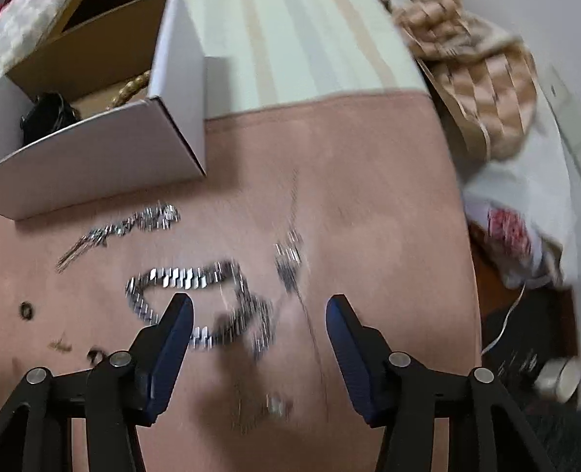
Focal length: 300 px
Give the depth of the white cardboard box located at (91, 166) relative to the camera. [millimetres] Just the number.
134
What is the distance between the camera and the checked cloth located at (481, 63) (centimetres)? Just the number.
45.1
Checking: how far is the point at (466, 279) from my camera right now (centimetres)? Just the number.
14.5
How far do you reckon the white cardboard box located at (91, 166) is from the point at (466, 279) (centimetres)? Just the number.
21.4
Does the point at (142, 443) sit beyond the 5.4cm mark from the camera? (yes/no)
Yes.
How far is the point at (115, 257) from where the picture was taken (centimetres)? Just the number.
15.6
